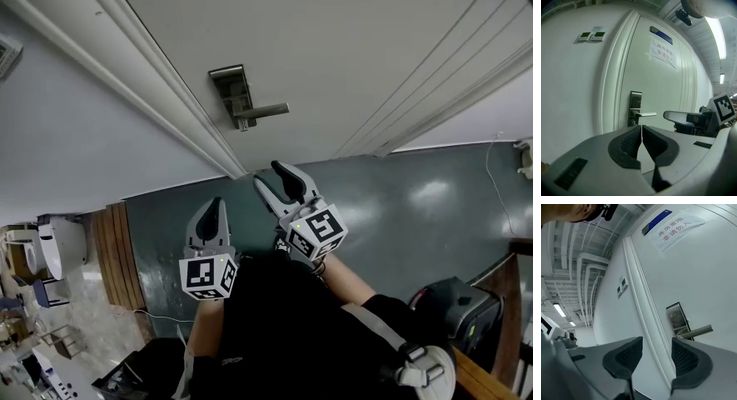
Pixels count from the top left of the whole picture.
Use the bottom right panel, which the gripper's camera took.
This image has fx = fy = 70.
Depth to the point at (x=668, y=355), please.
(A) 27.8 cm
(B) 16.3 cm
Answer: A
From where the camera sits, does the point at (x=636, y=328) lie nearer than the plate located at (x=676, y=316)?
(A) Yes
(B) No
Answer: B
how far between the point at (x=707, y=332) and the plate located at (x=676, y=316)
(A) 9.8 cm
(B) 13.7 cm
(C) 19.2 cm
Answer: B
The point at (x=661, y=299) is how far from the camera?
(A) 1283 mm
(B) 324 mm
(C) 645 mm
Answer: B
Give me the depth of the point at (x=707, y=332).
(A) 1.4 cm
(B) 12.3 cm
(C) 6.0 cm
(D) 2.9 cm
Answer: B
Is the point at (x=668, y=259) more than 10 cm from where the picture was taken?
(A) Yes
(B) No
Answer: A
